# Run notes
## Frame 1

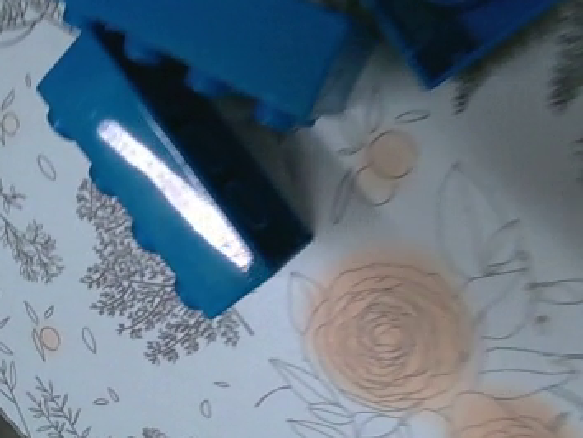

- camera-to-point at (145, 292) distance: 17.4 cm.
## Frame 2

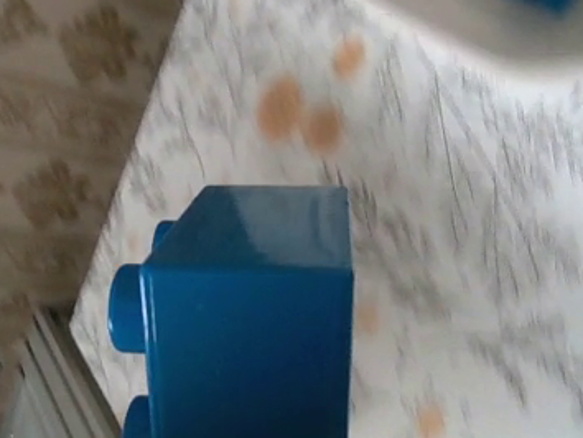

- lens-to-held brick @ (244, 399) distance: 6.2 cm.
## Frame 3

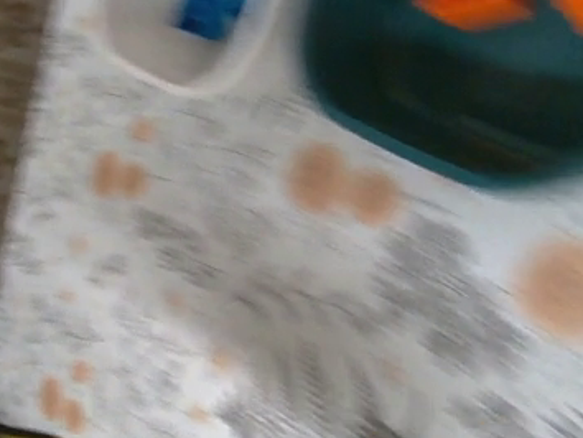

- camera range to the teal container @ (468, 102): 31.3 cm.
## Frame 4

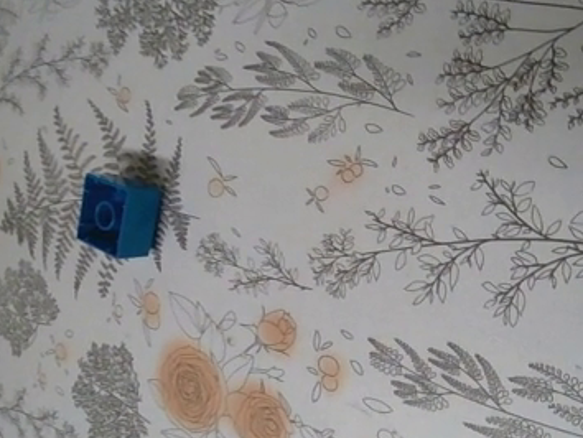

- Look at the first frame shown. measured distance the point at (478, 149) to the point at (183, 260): 6.7 cm.
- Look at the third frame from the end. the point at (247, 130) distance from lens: 40.4 cm.
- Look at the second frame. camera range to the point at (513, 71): 20.6 cm.
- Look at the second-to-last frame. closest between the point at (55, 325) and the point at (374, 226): The point at (374, 226).
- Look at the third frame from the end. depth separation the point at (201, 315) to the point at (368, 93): 27.6 cm.
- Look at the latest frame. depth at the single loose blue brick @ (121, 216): 28.0 cm.
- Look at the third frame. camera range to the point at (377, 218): 34.2 cm.
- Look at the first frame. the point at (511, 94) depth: 13.9 cm.
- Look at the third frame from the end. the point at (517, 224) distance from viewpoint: 27.1 cm.
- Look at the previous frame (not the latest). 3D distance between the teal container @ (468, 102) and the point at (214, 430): 24.8 cm.
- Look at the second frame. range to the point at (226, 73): 42.7 cm.
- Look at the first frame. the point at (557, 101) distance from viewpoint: 13.7 cm.
